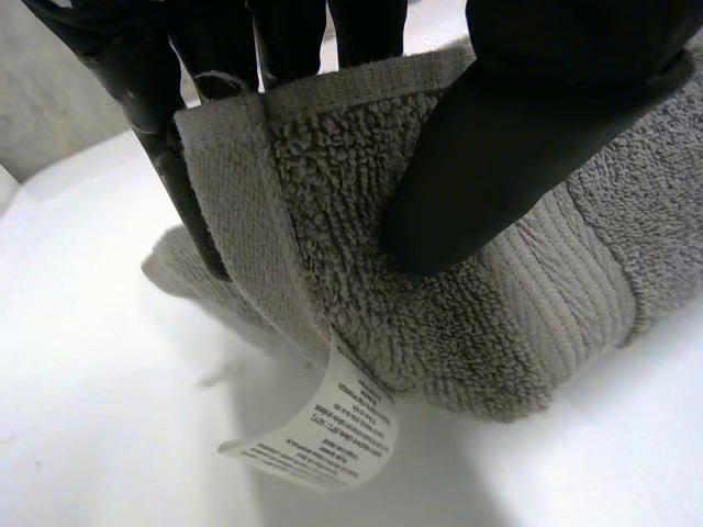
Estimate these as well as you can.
Which sits closer to the camera, pixel (132, 170) or pixel (80, 121), in this frame? Return JSON.
=> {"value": "pixel (132, 170)"}
Estimate the distance between the camera and pixel (29, 142). Answer in cm. Round it. Return JSON.
=> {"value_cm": 63}
Could you estimate how far pixel (42, 48) is from the camera, in cm? Round it. Return JSON.
=> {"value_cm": 58}
Using depth, how far is pixel (132, 135) from pixel (17, 216), in cm? Round it. Return JSON.
=> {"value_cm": 19}
